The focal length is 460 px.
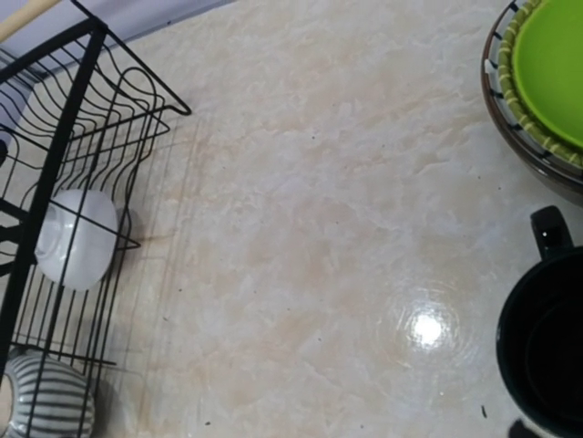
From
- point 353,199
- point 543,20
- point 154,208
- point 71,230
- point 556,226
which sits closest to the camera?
point 556,226

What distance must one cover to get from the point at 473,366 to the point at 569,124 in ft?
0.526

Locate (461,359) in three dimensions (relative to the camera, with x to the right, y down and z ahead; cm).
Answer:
(11.2, 9.0, 28.1)

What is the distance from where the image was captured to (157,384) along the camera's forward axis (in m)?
0.402

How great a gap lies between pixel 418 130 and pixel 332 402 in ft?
0.712

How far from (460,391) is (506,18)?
0.884 feet

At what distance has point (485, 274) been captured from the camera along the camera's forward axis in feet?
0.959

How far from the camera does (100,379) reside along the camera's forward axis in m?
0.444

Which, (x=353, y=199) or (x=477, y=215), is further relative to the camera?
(x=353, y=199)

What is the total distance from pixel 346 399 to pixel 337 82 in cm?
27.6

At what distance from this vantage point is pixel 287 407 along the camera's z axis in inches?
13.00

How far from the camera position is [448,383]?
0.915 ft

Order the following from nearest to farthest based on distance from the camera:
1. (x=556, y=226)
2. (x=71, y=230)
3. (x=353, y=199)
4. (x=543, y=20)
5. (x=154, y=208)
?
(x=556, y=226), (x=543, y=20), (x=353, y=199), (x=71, y=230), (x=154, y=208)

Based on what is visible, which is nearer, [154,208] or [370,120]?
[370,120]

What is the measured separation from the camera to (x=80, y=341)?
18.89 inches

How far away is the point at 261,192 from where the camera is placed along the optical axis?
16.56 inches

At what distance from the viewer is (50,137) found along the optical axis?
70.3cm

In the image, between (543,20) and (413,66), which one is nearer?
(543,20)

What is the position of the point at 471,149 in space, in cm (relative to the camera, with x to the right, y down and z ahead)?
(13.7, -5.2, 33.0)

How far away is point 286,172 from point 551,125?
0.228 metres

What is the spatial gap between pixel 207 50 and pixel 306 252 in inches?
12.64

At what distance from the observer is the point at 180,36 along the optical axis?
606mm

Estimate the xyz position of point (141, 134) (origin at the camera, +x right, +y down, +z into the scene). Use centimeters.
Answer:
(-18.0, -10.5, 55.7)
